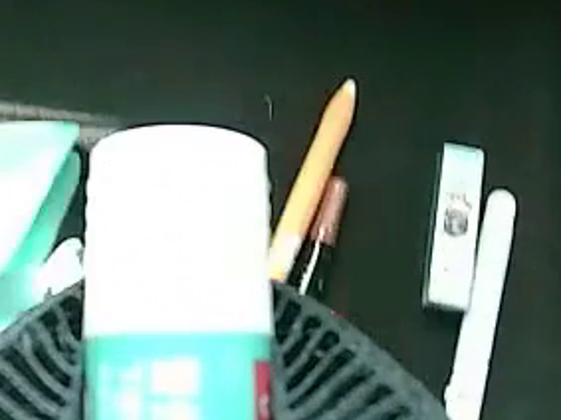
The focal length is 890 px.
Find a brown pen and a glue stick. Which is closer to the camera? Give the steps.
Brown pen: at (322, 222), depth: about 38.0 cm
Glue stick: at (173, 214), depth: about 10.9 cm
Depths: 10.9 < 38.0
Closer: glue stick
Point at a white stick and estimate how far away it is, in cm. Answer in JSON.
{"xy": [480, 312], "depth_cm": 36.5}
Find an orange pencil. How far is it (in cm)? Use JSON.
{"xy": [316, 175], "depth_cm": 38.5}
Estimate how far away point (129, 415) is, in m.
0.102
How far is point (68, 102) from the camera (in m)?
0.401
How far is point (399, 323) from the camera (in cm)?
36.6
